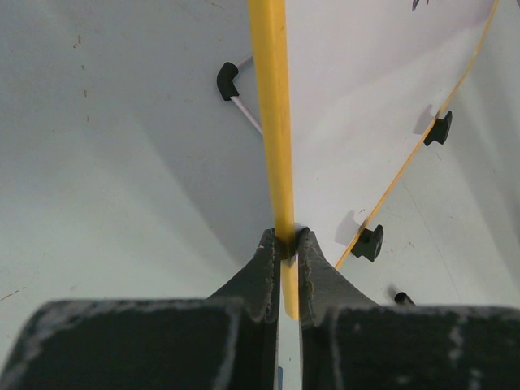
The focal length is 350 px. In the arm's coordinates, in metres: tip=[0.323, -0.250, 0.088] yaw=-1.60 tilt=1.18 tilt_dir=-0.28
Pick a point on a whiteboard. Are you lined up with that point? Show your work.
Whiteboard: at (379, 56)
Where the gripper would land, going straight down: (222, 253)
Offset right in the picture ≈ 0.012 m
Offset up in the picture ≈ 0.066 m
Picture right, in the arm's axes = (cos(yaw), sin(yaw)) = (cos(-1.60), sin(-1.60)) = (-0.029, -1.000)
Picture up, in the arm's axes = (-sin(yaw), cos(yaw)) = (1.000, -0.029)
Move = offset right * picture right + offset up * picture up = 0.012 * (-0.029, -1.000) + 0.066 * (1.000, -0.029) = (0.066, -0.014) m
New position = tip + move = (0.323, -0.250) + (0.066, -0.014) = (0.389, -0.264) m
Length of the move = sqrt(0.066^2 + (-0.014)^2) = 0.067 m
Lined up (within 0.02 m)? 0.067 >= 0.02, so no
